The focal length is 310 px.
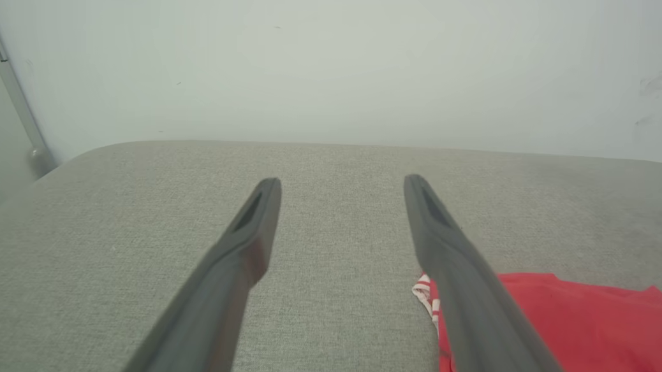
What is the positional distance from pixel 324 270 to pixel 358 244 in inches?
1.79

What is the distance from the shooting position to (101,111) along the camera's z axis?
72.4cm

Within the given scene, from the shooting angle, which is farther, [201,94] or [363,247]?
[201,94]

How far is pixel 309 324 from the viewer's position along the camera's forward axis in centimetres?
24.7

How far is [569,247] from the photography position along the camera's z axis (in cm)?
30.9

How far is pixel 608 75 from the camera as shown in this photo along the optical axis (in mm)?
611

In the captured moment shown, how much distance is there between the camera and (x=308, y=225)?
0.339 meters

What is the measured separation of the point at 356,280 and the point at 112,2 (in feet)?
2.277

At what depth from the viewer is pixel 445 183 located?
41.1 cm

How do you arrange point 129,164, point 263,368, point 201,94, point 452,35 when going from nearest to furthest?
point 263,368 < point 129,164 < point 452,35 < point 201,94

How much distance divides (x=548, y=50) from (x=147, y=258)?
2.525ft

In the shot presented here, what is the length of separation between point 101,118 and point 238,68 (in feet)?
1.152

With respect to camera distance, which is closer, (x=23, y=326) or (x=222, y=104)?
(x=23, y=326)

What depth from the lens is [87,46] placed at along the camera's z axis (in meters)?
0.644

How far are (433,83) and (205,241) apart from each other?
0.544 m

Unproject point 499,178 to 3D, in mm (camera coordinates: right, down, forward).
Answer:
(237, -11, 424)

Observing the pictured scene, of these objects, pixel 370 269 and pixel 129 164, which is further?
pixel 129 164

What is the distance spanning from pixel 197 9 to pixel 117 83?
0.251 metres

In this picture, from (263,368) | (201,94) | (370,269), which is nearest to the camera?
(263,368)

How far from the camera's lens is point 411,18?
576 millimetres

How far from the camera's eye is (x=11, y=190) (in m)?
0.711

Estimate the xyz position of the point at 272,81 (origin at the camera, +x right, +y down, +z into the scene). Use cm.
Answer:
(-12.4, -22.3, 66.1)

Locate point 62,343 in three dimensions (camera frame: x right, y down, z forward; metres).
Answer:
(-0.193, 0.113, 0.240)
